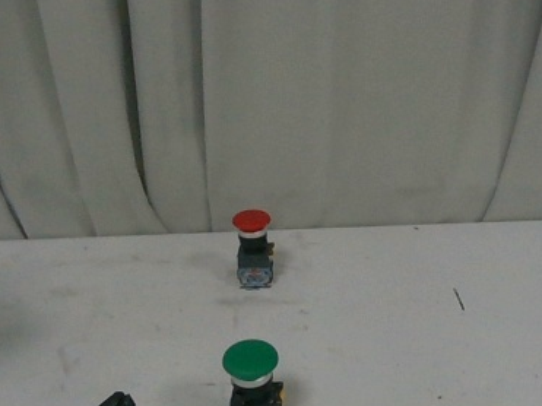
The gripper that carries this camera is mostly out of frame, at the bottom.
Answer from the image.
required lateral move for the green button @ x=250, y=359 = left
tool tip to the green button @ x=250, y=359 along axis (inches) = 9.1
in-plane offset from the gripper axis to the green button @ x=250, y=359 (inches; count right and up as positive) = (-1.7, -7.2)
